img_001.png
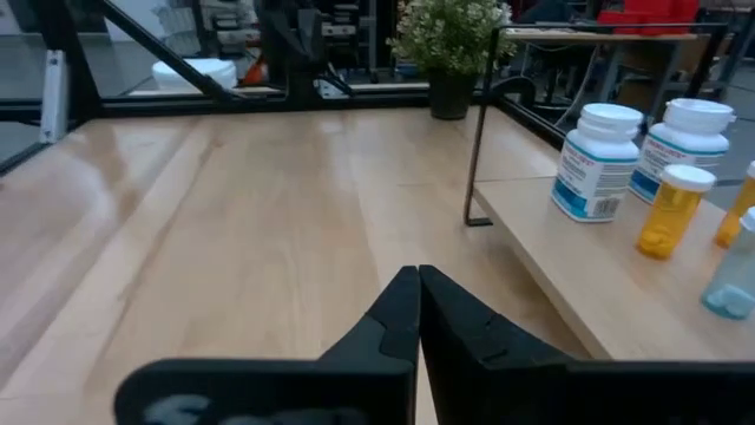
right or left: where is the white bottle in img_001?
Right.

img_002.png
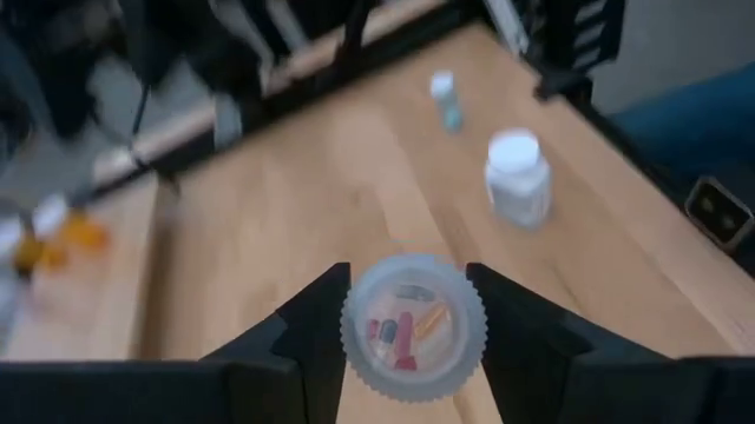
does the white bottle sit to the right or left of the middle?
Right.

